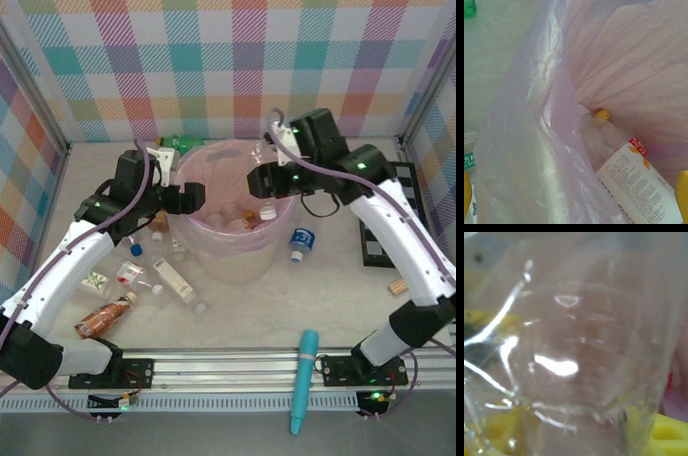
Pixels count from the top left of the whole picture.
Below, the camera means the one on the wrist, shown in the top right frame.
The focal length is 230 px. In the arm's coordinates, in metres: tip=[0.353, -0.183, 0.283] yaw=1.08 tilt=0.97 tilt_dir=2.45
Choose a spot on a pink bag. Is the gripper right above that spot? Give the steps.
Pink bag: at (666, 46)
Going straight down, the gripper lands at: (518, 208)
Offset right in the picture ≈ 0.116 m
Offset up in the picture ≈ 0.141 m
Picture right, in the arm's axes = (cos(yaw), sin(yaw)) = (cos(1.08), sin(1.08)) = (0.471, 0.882)
Picture up, in the arm's axes = (-sin(yaw), cos(yaw)) = (-0.882, 0.471)
Move = offset right × picture right + offset up × picture up = 0.116 × (0.471, 0.882) + 0.141 × (-0.882, 0.471) = (-0.070, 0.169) m
Target = tip + move = (0.353, -0.183) + (-0.070, 0.169) = (0.283, -0.014) m
Distance to move = √((-0.070)² + 0.169²) = 0.183 m
Lined up (within 0.02 m)? 0.183 ≥ 0.02, so no
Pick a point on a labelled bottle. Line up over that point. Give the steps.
Labelled bottle: at (638, 190)
Going straight down, the gripper lands at: (518, 208)
Offset right in the picture ≈ 0.119 m
Offset up in the picture ≈ 0.015 m
Picture right, in the arm's axes = (cos(yaw), sin(yaw)) = (cos(1.08), sin(1.08)) = (0.471, 0.882)
Picture up, in the arm's axes = (-sin(yaw), cos(yaw)) = (-0.882, 0.471)
Move = offset right × picture right + offset up × picture up = 0.119 × (0.471, 0.882) + 0.015 × (-0.882, 0.471) = (0.043, 0.112) m
Target = tip + move = (0.353, -0.183) + (0.043, 0.112) = (0.396, -0.071) m
Distance to move = √(0.043² + 0.112²) = 0.120 m
Lined up to begin with (within 0.02 m)? 0.120 ≥ 0.02, so no
